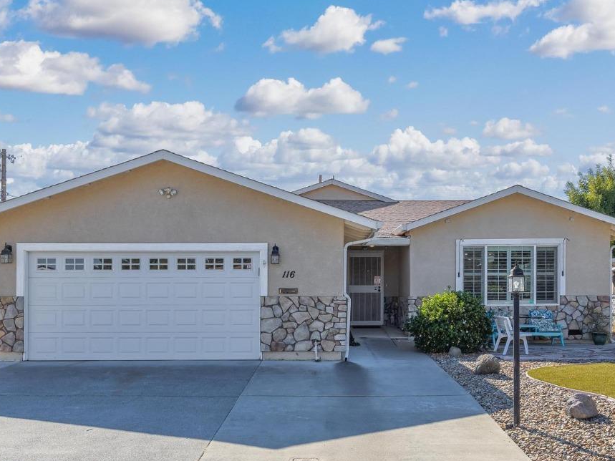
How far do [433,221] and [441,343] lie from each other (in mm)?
3897

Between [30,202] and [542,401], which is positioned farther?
[30,202]

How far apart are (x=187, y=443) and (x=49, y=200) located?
7.86 meters

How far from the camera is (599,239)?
65.4 feet

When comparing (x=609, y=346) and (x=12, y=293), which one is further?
(x=609, y=346)

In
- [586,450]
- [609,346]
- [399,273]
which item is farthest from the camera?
[399,273]

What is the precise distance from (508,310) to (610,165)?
30.6m

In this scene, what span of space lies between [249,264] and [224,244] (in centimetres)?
61

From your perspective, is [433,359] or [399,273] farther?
[399,273]

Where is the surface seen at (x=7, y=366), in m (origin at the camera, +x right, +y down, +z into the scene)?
(-5.42, 2.47, 15.12)

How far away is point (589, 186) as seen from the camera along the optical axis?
4654cm

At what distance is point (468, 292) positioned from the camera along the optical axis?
1947cm

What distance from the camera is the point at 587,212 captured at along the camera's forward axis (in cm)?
1962

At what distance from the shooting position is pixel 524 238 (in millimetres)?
19879

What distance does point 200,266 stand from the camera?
15.6 m

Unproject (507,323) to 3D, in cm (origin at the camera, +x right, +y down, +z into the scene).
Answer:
(415, 195, 1739)

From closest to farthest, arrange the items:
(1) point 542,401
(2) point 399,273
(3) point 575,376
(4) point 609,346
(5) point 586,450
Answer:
(5) point 586,450
(1) point 542,401
(3) point 575,376
(4) point 609,346
(2) point 399,273

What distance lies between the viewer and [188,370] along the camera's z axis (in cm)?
1434

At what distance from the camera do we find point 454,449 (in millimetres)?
8806

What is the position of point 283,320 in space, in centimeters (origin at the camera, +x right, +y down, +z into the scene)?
(-45, 168, 1560)

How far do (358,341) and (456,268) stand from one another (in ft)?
9.79

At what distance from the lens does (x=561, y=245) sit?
19828 millimetres

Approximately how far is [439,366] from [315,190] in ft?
41.3
